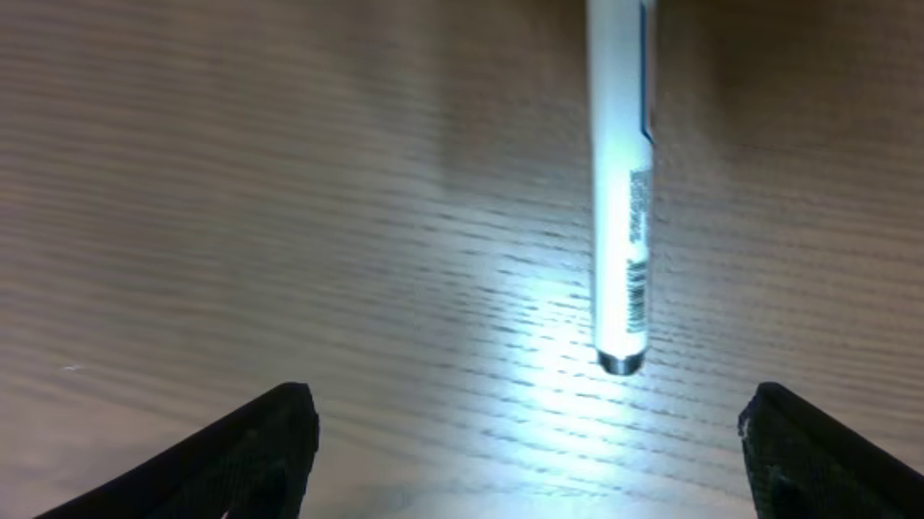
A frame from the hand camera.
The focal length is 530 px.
left or right for the white pen right
Is the white pen beyond where the jaws end up after a 3 cm advance along their pointing direction? Yes or no? Yes.
